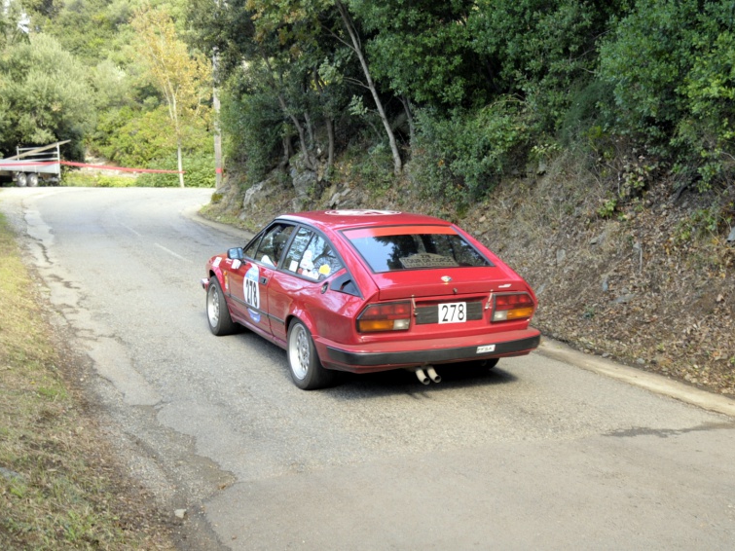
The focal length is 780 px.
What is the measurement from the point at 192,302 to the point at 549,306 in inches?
193

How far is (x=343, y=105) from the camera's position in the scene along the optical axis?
2067cm

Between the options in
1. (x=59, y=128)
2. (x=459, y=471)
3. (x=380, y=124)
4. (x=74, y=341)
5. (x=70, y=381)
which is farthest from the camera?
(x=59, y=128)

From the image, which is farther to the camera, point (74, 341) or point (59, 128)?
point (59, 128)

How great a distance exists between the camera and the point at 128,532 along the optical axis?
410 centimetres

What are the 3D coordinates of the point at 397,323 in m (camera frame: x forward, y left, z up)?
(6.27, -0.24, -0.39)

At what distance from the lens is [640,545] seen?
399 cm

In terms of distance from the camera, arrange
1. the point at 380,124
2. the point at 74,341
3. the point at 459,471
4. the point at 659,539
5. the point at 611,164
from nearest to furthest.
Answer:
the point at 659,539
the point at 459,471
the point at 74,341
the point at 611,164
the point at 380,124

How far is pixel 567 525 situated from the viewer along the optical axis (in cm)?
422

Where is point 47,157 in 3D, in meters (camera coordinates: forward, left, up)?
(46.57, 19.11, 7.06)

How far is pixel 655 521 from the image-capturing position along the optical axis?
427 centimetres

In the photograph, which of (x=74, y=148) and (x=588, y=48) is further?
(x=74, y=148)

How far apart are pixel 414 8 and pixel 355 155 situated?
661cm

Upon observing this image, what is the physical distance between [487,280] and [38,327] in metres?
5.46

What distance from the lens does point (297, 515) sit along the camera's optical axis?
14.5ft

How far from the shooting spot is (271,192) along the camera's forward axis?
77.4ft

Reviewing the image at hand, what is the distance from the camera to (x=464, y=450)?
17.6 ft

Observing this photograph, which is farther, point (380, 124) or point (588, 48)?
point (380, 124)

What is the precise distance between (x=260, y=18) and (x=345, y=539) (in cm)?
1583

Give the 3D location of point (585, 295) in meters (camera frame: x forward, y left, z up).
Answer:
(9.67, -2.70, -0.25)

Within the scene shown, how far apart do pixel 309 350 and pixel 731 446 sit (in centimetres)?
334

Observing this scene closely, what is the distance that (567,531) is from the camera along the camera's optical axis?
4152 millimetres

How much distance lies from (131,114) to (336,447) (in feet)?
190
